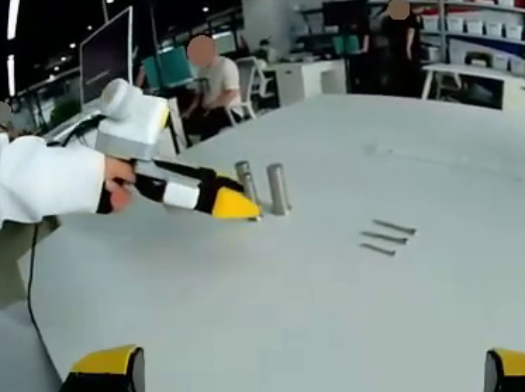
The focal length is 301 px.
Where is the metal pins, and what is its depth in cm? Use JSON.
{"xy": [277, 186], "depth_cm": 36.7}
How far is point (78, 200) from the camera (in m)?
0.228
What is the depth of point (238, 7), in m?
4.745
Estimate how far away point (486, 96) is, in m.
3.260
